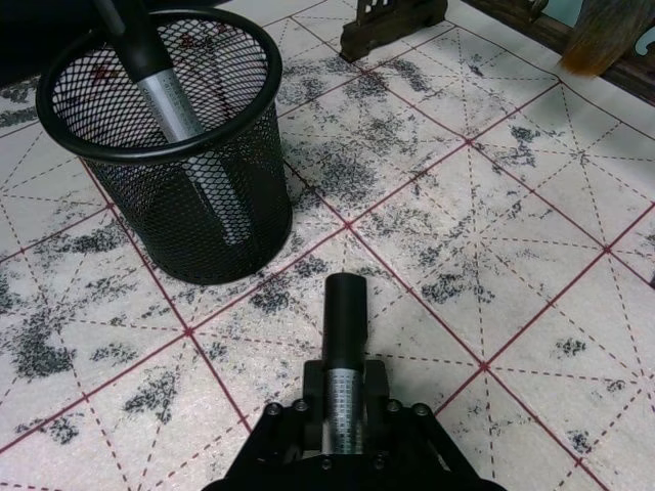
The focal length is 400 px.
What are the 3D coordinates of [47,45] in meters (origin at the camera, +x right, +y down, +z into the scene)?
(-0.212, -0.152, 0.300)

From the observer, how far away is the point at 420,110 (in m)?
0.271

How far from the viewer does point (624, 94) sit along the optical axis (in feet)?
0.907

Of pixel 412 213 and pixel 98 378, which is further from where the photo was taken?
pixel 412 213

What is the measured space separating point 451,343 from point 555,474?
6.4 cm

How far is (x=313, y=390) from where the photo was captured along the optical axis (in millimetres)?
150

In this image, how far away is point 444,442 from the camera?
0.125m

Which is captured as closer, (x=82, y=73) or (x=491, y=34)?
(x=82, y=73)

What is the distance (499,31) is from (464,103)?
0.097 metres

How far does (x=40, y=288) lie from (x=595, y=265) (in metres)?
0.289

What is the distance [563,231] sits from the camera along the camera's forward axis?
22.1 centimetres

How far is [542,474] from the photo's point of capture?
0.531 feet

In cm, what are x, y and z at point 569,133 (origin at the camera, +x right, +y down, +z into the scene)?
(15.7, -7.4, 25.9)

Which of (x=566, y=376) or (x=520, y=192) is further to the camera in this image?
(x=520, y=192)

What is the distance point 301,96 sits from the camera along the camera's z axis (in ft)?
0.921

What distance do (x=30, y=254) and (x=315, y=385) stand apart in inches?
6.88

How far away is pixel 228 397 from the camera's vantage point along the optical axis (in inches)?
6.97

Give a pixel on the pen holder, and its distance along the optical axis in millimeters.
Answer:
(209, 221), 166 millimeters
